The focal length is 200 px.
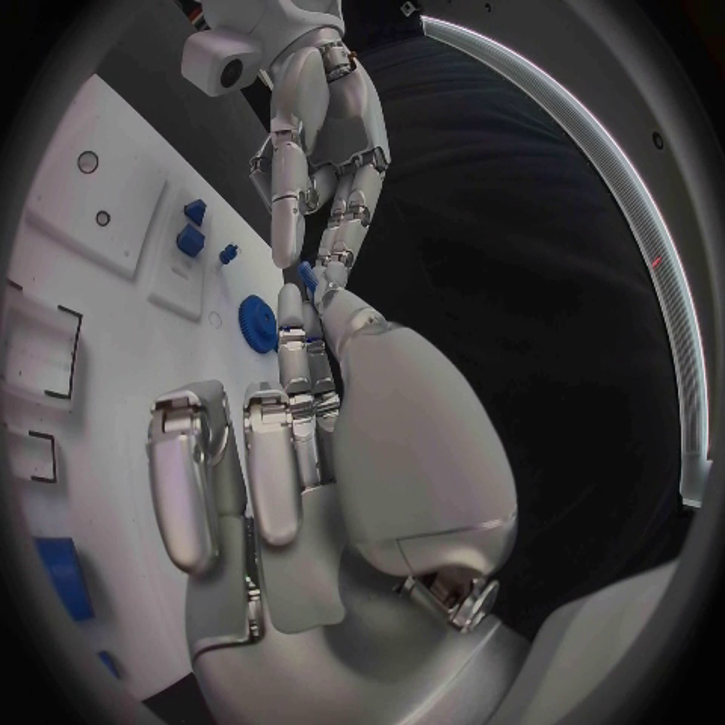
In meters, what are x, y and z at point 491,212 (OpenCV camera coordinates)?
(0.458, -0.411, 0.535)

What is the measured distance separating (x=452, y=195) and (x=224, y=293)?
77.8cm

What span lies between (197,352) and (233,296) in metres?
0.080

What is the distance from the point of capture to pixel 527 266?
0.468 meters

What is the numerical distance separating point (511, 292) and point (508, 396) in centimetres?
23.7

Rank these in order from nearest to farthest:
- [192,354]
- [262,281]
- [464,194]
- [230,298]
[192,354] → [230,298] → [262,281] → [464,194]

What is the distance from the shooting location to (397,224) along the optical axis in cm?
65.6

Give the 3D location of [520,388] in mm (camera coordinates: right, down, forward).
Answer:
(411, 56, 414)

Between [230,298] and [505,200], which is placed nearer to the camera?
[230,298]

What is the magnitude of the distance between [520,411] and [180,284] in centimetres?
65.3

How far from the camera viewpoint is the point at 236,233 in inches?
8.90

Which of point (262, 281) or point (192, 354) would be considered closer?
point (192, 354)

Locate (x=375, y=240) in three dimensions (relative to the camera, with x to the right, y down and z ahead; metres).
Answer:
(0.061, -0.347, 0.676)

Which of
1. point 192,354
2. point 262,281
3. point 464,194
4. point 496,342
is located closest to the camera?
point 192,354

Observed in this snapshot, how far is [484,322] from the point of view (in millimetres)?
471

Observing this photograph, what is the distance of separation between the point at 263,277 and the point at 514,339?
1.876 feet

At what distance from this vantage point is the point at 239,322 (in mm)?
206

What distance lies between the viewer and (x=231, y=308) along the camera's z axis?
199 mm

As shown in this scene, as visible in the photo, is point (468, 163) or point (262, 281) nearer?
point (262, 281)

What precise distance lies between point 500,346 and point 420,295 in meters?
0.251

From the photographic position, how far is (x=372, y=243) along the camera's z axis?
0.678m

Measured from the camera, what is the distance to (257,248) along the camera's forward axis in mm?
271

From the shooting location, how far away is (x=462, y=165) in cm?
62.9
